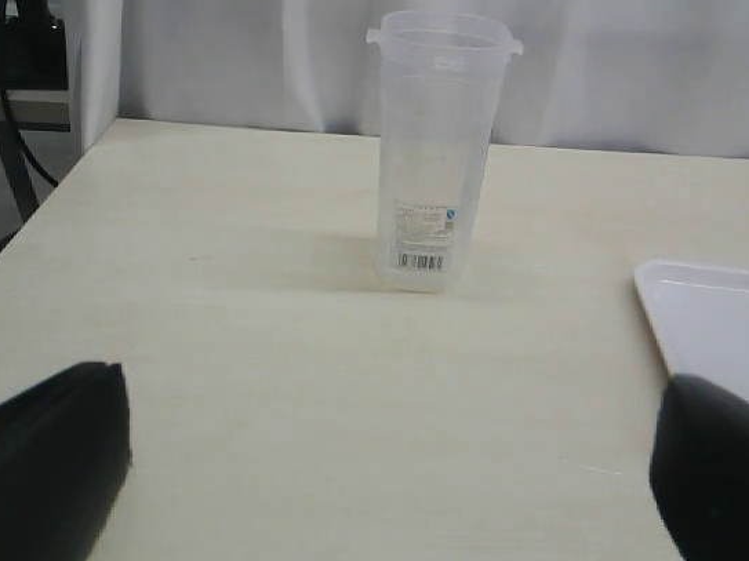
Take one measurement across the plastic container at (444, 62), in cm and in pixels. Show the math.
Physical size ≈ 17.7 cm
Edges: (444, 14), (444, 288)
Apparent size = 288 − 14 = 274 px
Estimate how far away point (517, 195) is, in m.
0.596
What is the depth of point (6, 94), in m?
0.693
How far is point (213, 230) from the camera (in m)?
0.507
